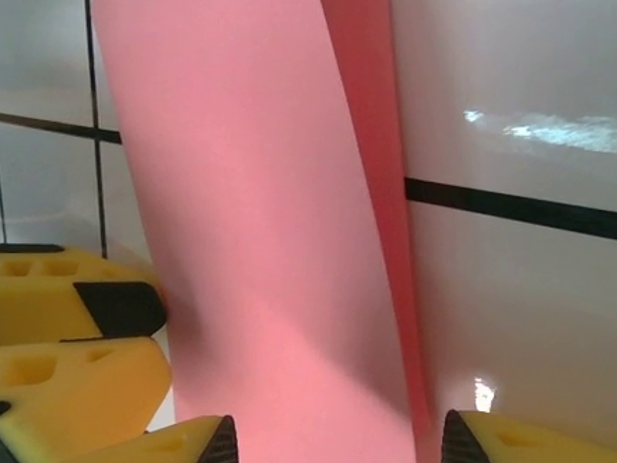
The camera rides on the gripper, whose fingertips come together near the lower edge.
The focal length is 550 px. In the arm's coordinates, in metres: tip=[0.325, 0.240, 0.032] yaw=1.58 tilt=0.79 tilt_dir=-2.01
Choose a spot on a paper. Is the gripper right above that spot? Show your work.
Paper: at (245, 176)
Where the gripper would land: (405, 404)
Offset right in the picture ≈ -0.042 m
Offset up in the picture ≈ 0.043 m
Picture right, in the arm's axes = (cos(yaw), sin(yaw)) = (cos(1.58), sin(1.58)) = (-0.009, 1.000)
Picture up, in the arm's axes = (-sin(yaw), cos(yaw)) = (-1.000, -0.009)
Move = offset right · picture right + offset up · picture up = -0.042 · (-0.009, 1.000) + 0.043 · (-1.000, -0.009) = (-0.043, -0.042) m
New position = tip + move = (0.325, 0.240) + (-0.043, -0.042) = (0.282, 0.198) m
Distance to move = √((-0.043)² + (-0.042)²) = 0.060 m
Lined up (within 0.02 m)? 0.060 ≥ 0.02, so no
